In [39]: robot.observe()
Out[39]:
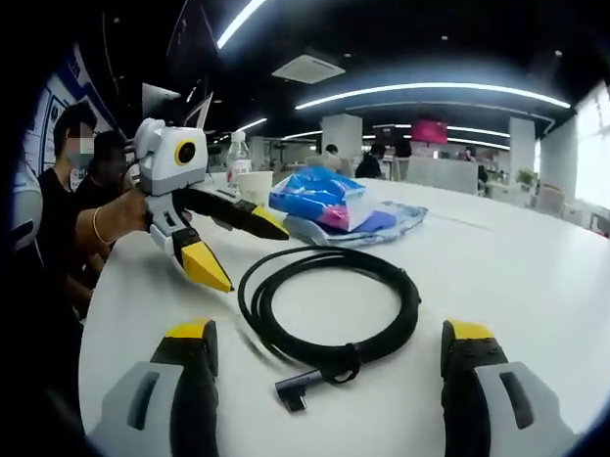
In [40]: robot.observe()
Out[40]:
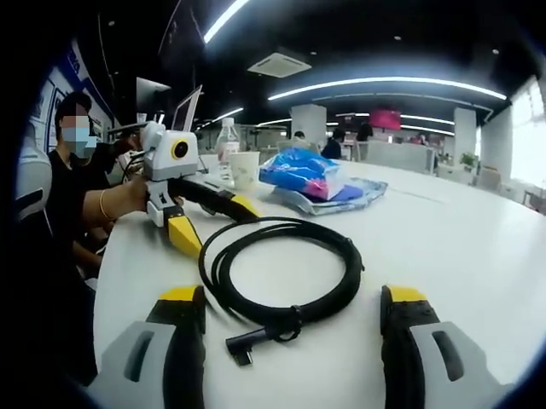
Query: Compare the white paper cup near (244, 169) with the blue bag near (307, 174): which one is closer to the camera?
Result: the blue bag
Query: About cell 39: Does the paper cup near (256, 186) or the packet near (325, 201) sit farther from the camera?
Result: the paper cup
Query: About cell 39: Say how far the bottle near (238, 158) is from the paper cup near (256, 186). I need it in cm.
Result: 10.9 centimetres
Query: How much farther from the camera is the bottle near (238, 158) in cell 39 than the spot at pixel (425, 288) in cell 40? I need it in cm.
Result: 31.5 centimetres
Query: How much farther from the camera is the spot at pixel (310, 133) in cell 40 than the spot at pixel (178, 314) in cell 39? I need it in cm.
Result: 481.4 centimetres
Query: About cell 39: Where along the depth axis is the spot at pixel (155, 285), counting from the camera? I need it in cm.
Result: 17.3 centimetres
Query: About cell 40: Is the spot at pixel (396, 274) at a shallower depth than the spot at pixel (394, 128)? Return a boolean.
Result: true
